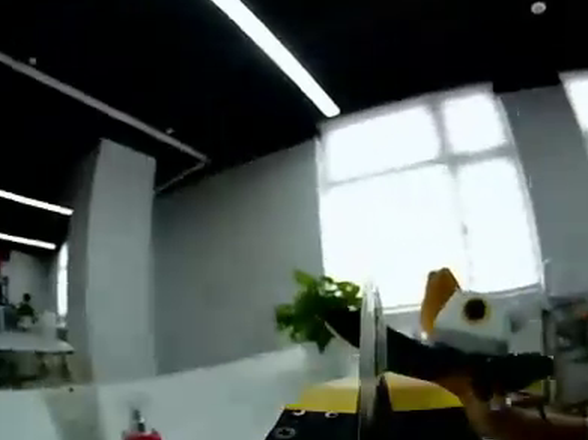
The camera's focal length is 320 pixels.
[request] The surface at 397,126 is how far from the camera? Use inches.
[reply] roughly 105.0 inches
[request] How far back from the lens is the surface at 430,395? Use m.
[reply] roughly 0.078 metres
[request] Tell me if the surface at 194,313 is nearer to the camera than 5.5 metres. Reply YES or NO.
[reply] YES
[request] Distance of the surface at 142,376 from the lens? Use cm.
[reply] roughly 247.8 centimetres
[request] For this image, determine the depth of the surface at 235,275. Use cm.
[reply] roughly 306.7 centimetres
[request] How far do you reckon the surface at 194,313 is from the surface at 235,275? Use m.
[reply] roughly 0.694 metres
